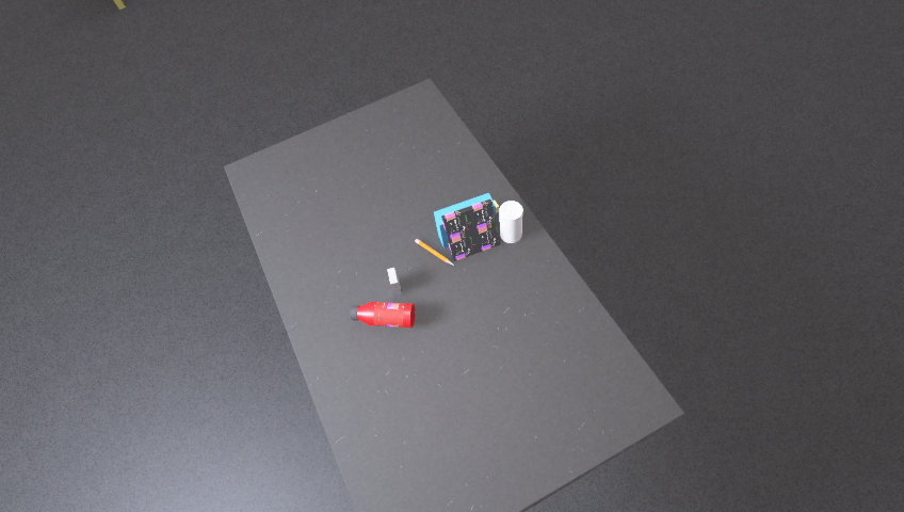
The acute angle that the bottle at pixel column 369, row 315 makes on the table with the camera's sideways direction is 5 deg.
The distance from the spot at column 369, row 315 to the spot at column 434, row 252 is 20.7 cm.
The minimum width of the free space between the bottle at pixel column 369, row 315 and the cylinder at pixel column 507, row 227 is 24.7 cm.
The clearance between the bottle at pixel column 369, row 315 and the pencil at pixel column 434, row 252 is 12.7 cm.
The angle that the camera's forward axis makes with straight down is 32 deg.
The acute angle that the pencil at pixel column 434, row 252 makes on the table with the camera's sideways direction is 39 deg.
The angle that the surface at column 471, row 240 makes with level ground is 72 deg.
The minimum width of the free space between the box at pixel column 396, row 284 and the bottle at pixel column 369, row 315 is 3.1 cm.
